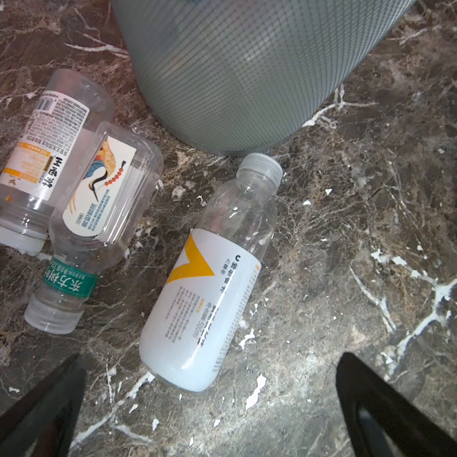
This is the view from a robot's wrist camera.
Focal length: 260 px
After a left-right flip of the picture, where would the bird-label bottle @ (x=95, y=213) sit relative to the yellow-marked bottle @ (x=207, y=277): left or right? Right.
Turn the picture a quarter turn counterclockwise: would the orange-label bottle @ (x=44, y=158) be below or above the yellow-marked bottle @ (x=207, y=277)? Below.
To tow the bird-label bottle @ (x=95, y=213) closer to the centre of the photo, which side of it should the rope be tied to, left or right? Right.
